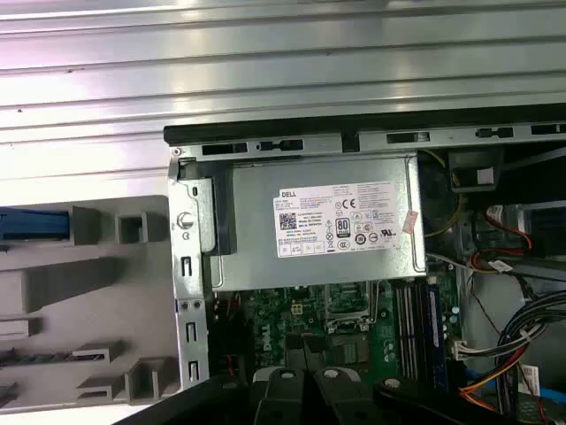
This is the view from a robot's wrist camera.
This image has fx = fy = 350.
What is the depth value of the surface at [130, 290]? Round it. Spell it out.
Thirty-seven centimetres.
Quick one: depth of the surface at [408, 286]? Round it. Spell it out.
Thirty-five centimetres.
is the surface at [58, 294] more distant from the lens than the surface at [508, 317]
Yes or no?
No.
